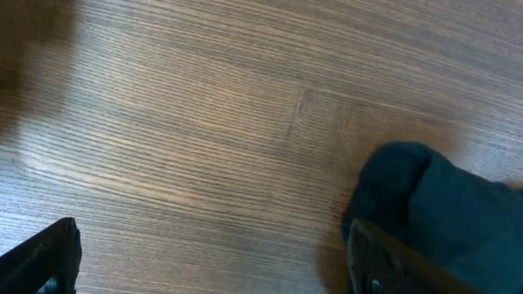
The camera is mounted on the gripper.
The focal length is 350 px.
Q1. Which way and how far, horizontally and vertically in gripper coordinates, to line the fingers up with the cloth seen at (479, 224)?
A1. Shift 17.4 centimeters to the right and 9.4 centimeters down.

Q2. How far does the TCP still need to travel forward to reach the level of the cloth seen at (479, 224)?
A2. Something like 10.1 centimeters.

